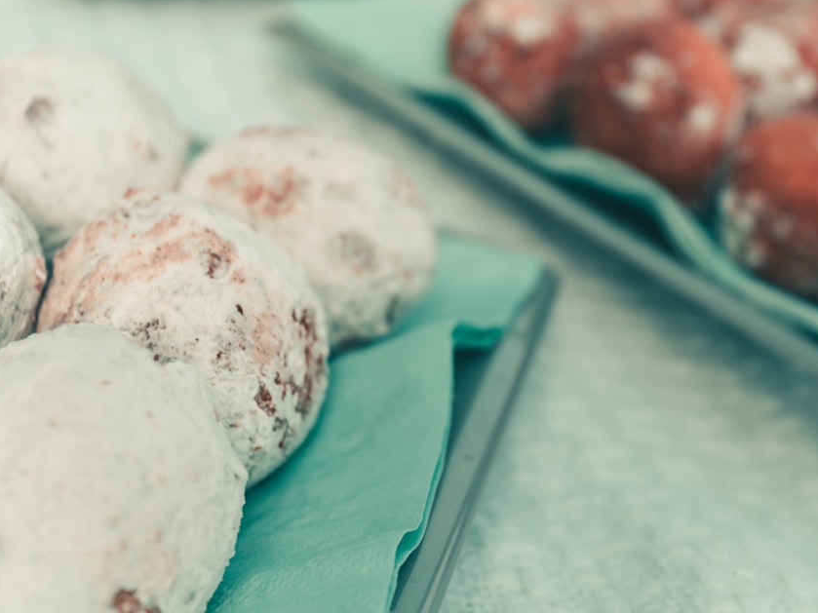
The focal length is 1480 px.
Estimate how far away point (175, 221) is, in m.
0.262
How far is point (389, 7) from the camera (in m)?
0.462
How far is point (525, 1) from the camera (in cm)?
41.0
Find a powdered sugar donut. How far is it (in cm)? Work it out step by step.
Position in the image: (204, 312)
Opposite edges: (91, 221), (320, 404)
Span in the image = √((320 − 91)² + (404 − 221)²) = 293 px
Real span ≈ 5.2 cm
Distance = focal length × real span ÷ span in the image = 1480 × 5.2 ÷ 293 = 26.3 cm
